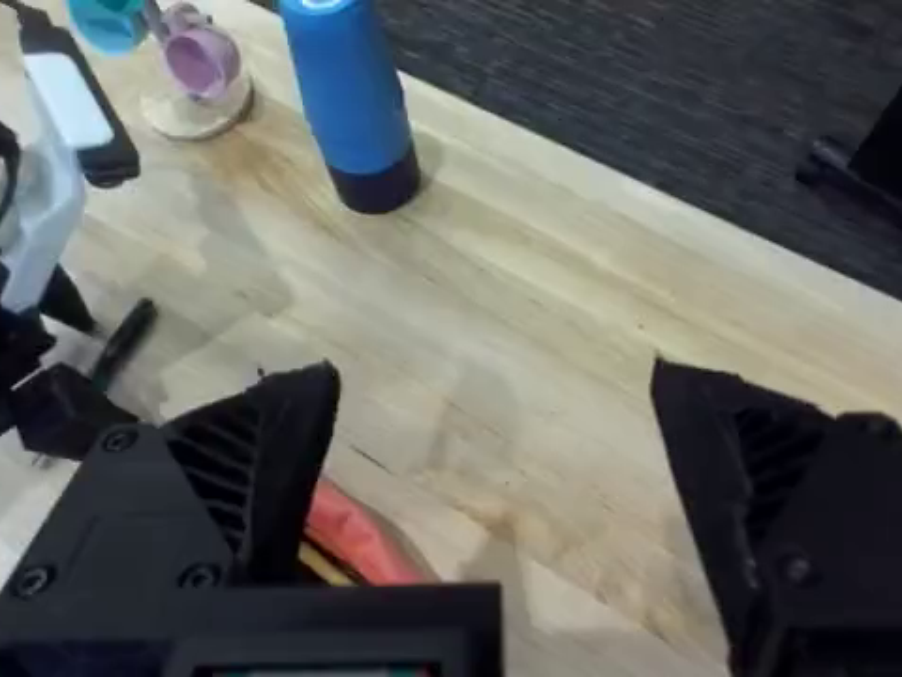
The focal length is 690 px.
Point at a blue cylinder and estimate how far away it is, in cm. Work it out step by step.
Position in the image: (352, 93)
Opposite edges: (304, 113), (401, 88)
Size in the image = sqrt((401 - 304)^2 + (113 - 88)^2) = 100 px
Real size: about 7.2 cm
Distance from the camera = focal length * real size / size in the image = 690 * 7.2 / 100 = 49.7 cm
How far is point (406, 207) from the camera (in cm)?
58.8
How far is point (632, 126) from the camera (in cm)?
169.8
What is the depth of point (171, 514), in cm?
12.1
